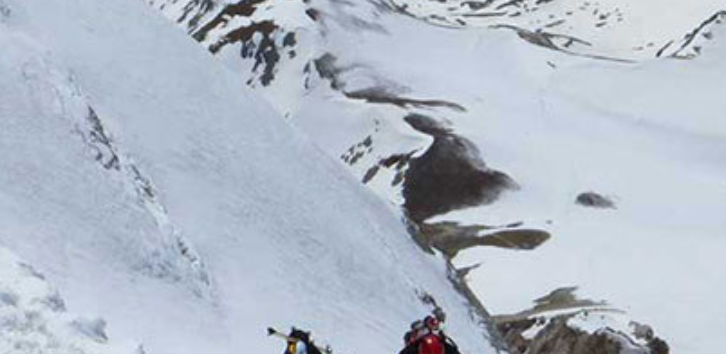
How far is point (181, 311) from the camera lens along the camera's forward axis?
32.6 metres

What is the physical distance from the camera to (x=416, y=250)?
55.6 m

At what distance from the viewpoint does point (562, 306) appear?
69607 millimetres

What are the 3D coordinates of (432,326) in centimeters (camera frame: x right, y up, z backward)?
(110, -231, -1689)

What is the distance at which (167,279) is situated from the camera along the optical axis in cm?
3420

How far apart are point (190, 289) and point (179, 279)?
49cm

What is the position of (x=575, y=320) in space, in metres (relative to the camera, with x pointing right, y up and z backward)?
(11.29, -7.59, -57.00)

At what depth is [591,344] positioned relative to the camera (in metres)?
54.3

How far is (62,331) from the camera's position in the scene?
2235cm

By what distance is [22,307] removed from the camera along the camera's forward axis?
23.3 metres

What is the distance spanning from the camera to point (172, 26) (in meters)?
56.4

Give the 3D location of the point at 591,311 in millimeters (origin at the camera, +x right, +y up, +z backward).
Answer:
(12658, -7411, -59308)

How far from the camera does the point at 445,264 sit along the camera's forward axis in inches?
2253

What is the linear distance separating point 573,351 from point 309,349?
33.8 m
